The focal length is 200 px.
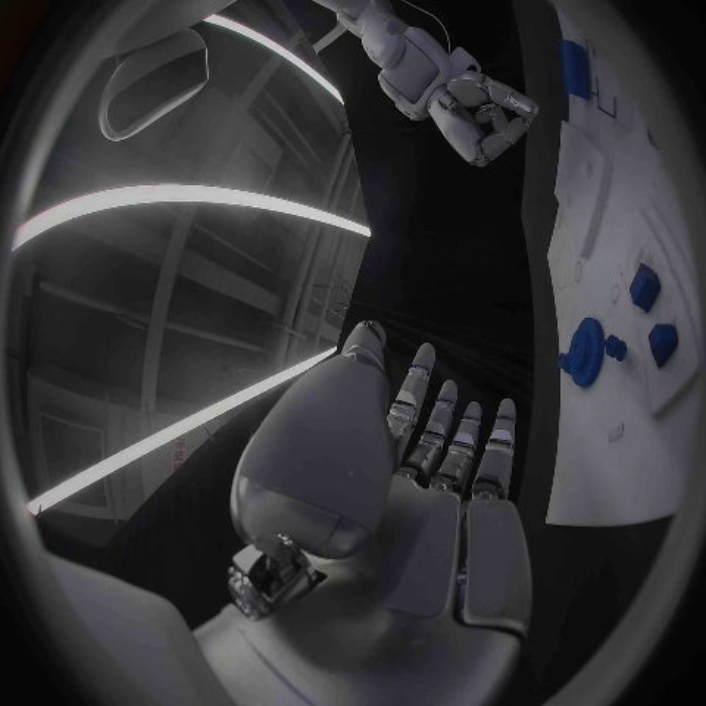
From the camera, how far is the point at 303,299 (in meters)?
2.843

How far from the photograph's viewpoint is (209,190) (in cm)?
99.3
